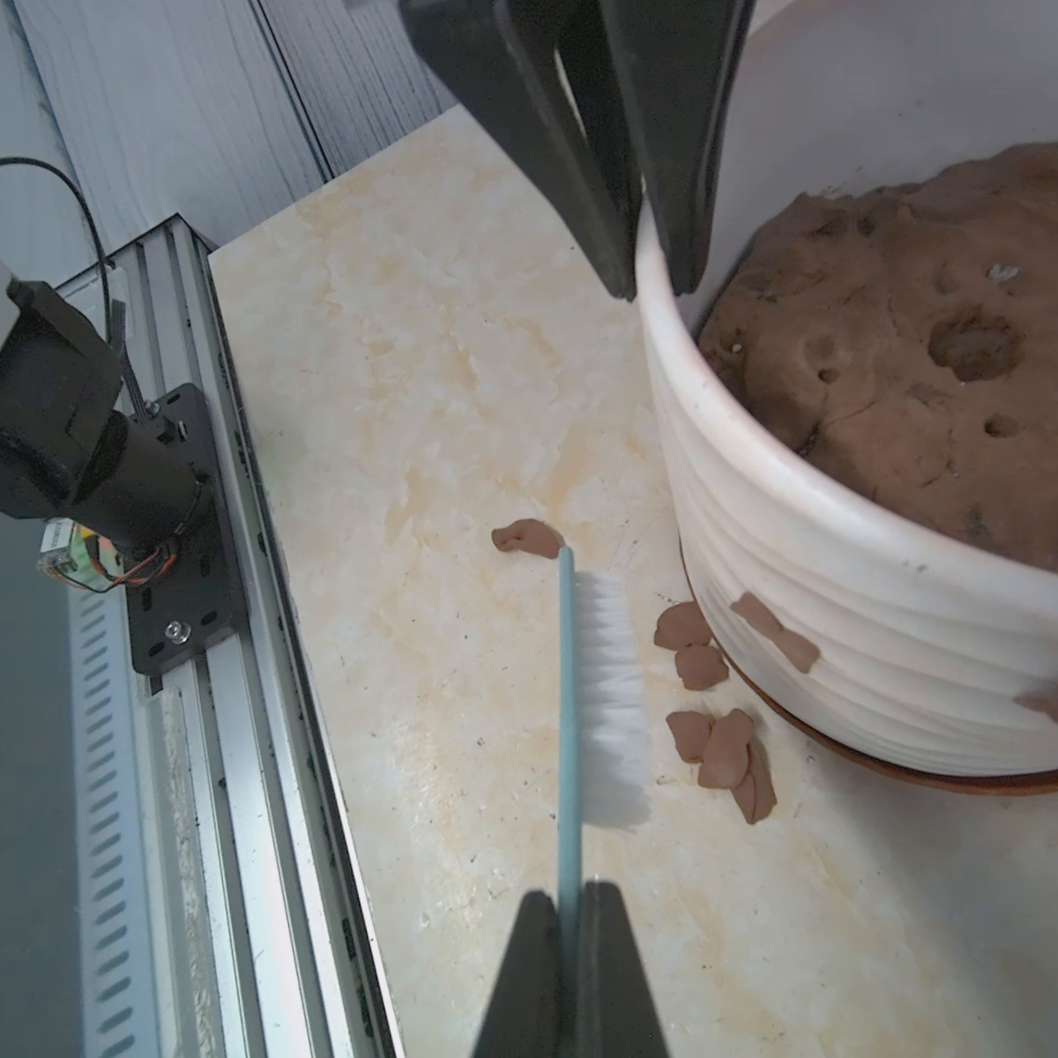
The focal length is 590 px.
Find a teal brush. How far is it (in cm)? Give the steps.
Location: (604, 729)
Edges: (560, 779), (647, 779)
Apparent size = 647 - 560 = 87 px
True size ≈ 1.6 cm
Distance = focal length * true size / apparent size = 590 * 1.6 / 87 = 10.9 cm
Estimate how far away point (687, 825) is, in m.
0.245
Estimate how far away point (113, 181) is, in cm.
52.9
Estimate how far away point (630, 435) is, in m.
0.324
